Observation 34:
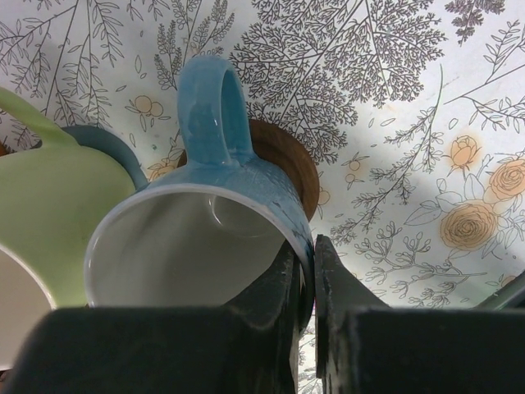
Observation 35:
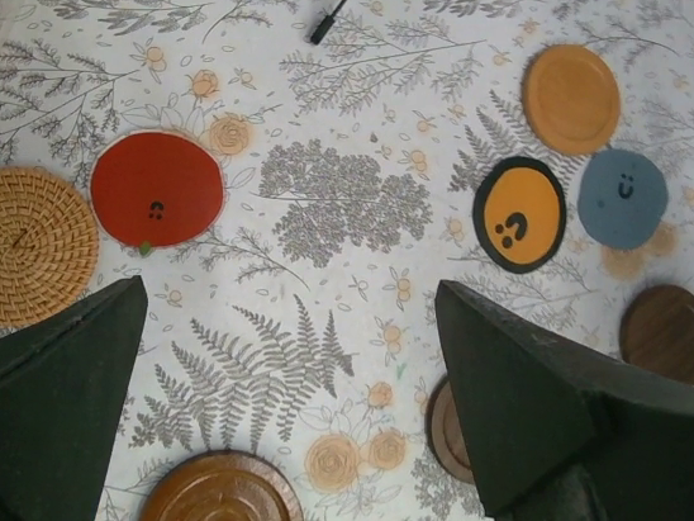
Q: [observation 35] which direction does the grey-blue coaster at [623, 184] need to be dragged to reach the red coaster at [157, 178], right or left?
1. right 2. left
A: 2. left
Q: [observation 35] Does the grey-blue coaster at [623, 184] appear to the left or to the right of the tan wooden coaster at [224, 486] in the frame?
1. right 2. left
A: 1. right
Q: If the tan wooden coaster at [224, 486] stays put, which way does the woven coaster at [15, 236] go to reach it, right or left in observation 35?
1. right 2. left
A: 1. right
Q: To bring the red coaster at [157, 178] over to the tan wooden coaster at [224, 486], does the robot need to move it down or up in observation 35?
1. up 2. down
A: 2. down
